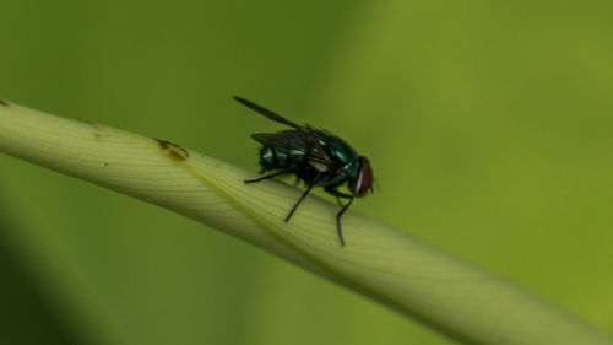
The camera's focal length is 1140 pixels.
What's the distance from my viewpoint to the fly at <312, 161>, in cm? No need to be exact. 8
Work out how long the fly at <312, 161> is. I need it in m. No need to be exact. 0.01
